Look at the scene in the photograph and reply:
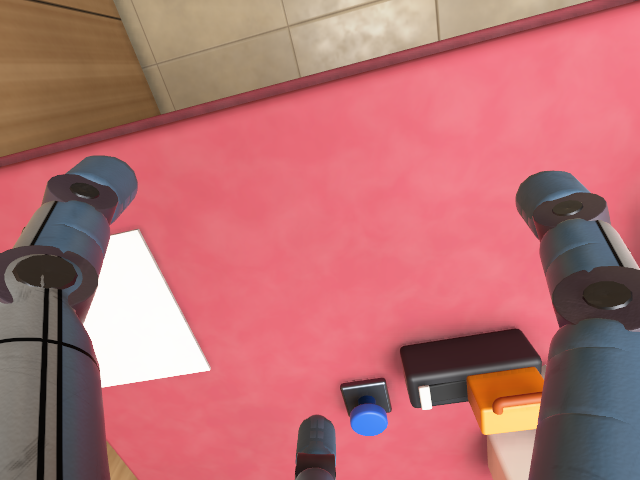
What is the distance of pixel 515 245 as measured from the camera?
0.403 meters

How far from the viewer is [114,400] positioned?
54.3cm

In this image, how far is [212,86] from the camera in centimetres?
116.5

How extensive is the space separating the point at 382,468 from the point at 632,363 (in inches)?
26.38

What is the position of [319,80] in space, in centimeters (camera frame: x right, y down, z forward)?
(-0.1, -17.3, 37.5)

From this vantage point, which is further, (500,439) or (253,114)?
(500,439)

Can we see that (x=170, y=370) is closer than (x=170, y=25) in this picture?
Yes

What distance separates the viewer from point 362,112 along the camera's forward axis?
342mm

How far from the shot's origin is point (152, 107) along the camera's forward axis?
3.795 feet

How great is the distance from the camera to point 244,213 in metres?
0.394

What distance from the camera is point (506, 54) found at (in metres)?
0.316

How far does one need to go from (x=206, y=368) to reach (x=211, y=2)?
1.082 meters

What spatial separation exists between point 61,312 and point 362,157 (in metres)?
0.329

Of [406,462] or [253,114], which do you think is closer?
[253,114]

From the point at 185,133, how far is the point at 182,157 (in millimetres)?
26

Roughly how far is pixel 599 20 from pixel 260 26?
1009 mm

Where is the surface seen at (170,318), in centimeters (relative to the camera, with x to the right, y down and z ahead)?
(-19.8, 10.4, 45.9)

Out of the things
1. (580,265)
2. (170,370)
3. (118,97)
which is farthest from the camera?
(118,97)

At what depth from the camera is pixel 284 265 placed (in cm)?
42.3

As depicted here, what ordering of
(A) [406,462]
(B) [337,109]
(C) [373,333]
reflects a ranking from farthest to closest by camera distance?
(A) [406,462] → (C) [373,333] → (B) [337,109]

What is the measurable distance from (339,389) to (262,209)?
30.2cm

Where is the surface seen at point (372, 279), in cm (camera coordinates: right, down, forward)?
(6.5, 4.9, 42.9)

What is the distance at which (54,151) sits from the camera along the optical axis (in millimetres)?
418
